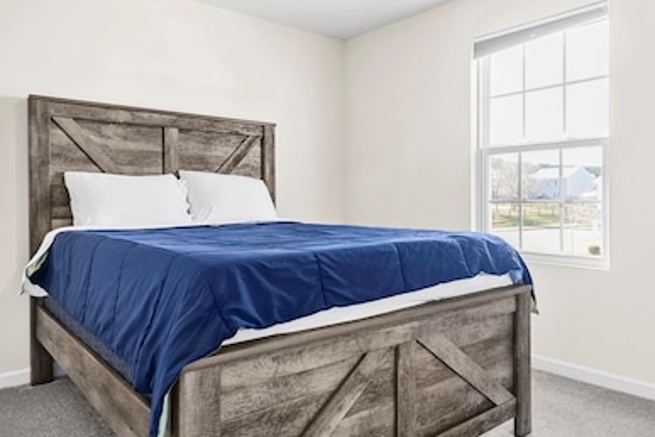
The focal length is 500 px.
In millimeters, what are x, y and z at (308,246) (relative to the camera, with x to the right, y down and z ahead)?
(-63, 91, 1743)

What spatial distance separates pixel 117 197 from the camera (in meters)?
2.84

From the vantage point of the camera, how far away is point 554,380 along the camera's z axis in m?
2.95

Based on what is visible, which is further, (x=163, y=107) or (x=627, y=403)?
(x=163, y=107)

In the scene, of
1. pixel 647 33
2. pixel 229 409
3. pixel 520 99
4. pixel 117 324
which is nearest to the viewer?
pixel 229 409

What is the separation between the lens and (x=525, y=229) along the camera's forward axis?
3.27 m

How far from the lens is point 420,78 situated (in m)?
3.82

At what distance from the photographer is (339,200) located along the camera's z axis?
4537 mm

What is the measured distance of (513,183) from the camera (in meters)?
3.34

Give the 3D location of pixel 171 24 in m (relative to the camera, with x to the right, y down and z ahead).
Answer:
(-1.09, -1.36, 3.45)

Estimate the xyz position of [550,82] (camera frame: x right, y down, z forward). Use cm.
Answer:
(141, -87, 310)

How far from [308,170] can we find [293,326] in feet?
9.52

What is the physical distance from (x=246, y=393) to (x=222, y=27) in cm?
304

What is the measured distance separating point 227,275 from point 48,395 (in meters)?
2.01

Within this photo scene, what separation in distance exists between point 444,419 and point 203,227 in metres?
1.62

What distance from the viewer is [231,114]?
3788mm

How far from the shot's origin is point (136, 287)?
1627mm

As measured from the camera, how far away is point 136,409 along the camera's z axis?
160 centimetres

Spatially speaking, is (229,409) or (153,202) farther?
(153,202)

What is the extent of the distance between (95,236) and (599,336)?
105 inches

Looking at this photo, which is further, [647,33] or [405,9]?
[405,9]

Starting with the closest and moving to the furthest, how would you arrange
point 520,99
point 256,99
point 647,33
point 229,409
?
point 229,409 → point 647,33 → point 520,99 → point 256,99

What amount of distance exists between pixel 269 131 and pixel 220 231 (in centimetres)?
147
